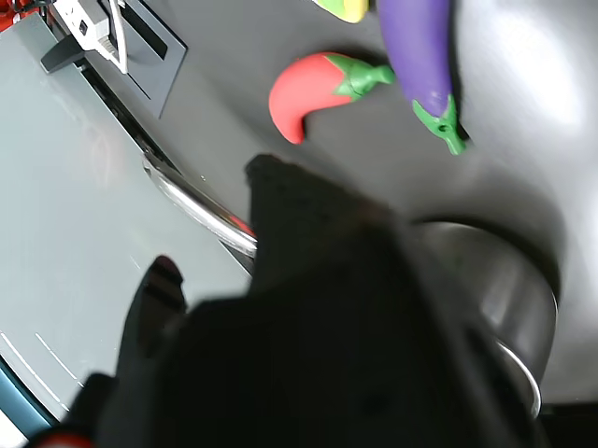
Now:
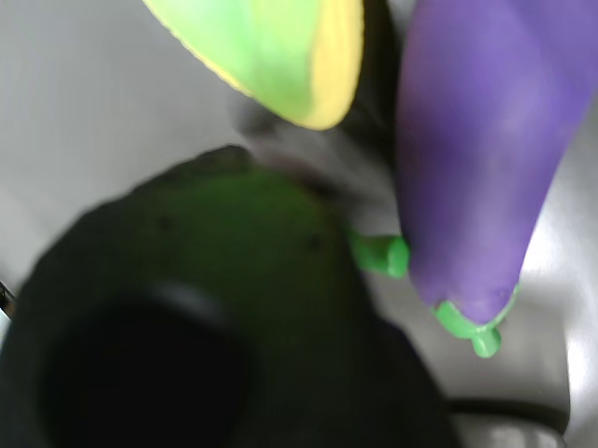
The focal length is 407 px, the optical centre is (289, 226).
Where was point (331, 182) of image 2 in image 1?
[372, 54]
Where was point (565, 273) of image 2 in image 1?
[498, 108]
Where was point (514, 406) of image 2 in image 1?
[504, 235]
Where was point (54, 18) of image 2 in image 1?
out of view
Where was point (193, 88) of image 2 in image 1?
[312, 12]
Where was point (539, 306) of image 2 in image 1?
[490, 133]
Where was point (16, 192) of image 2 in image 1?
[201, 72]
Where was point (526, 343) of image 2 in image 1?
[492, 165]
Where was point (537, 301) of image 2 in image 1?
[487, 128]
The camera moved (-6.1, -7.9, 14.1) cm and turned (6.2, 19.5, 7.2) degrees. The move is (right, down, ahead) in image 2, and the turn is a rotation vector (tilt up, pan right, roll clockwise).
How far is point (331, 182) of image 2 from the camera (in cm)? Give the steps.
In image 1: (372, 54)
Lens distortion: too large to triangulate
Depth: about 13.2 cm
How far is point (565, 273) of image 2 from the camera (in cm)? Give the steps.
In image 1: (498, 108)
Lens distortion: too large to triangulate
Depth: about 12.0 cm
